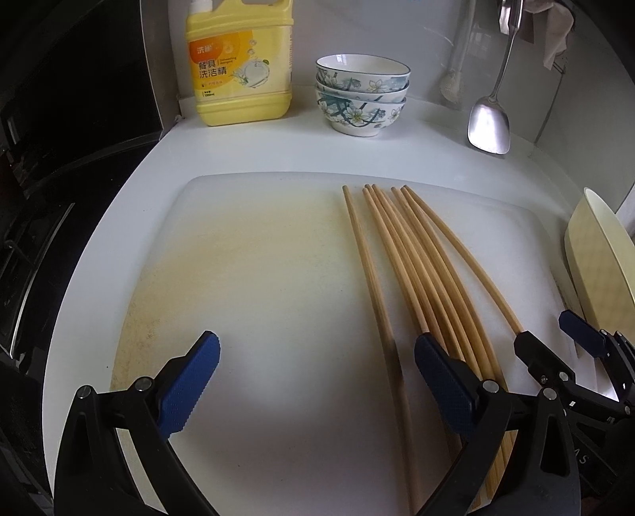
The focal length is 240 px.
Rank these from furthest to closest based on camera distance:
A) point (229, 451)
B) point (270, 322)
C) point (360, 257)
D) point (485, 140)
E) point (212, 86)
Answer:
1. point (485, 140)
2. point (212, 86)
3. point (360, 257)
4. point (270, 322)
5. point (229, 451)

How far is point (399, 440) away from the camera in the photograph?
0.090 meters

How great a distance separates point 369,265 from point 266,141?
20.7cm

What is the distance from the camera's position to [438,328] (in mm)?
120

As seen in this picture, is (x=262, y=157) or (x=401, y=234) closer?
(x=401, y=234)

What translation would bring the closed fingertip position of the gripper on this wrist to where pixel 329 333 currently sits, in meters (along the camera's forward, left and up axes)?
(-0.008, -0.006, 0.000)

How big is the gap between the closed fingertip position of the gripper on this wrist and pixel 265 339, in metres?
0.029

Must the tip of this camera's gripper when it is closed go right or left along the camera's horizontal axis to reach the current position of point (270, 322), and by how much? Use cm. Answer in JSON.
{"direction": "left", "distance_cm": 2.5}

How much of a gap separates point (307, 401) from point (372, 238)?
0.109 meters

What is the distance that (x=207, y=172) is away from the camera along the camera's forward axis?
0.723ft

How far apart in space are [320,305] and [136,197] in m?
0.229

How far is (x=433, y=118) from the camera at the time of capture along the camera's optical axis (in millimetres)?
340

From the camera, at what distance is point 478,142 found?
0.293 metres

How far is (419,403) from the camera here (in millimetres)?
101

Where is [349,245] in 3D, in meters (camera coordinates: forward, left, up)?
(0.155, -0.020, 0.012)

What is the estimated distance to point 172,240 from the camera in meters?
0.153

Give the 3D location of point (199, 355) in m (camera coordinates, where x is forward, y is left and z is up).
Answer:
(0.086, 0.048, -0.037)

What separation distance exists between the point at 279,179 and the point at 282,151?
0.073 metres

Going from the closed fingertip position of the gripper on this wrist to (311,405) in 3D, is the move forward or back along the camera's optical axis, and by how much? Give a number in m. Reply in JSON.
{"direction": "back", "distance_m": 0.030}

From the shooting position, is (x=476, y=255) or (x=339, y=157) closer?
(x=476, y=255)

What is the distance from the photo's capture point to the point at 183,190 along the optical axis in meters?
0.185

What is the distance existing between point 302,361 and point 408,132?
34.0 cm

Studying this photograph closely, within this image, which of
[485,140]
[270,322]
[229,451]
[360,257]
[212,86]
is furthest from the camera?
[485,140]

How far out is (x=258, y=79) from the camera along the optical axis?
238mm

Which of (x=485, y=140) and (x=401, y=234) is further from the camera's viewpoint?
(x=485, y=140)

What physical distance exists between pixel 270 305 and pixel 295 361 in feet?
0.109

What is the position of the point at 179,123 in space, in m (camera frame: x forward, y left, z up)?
(0.314, 0.236, 0.242)
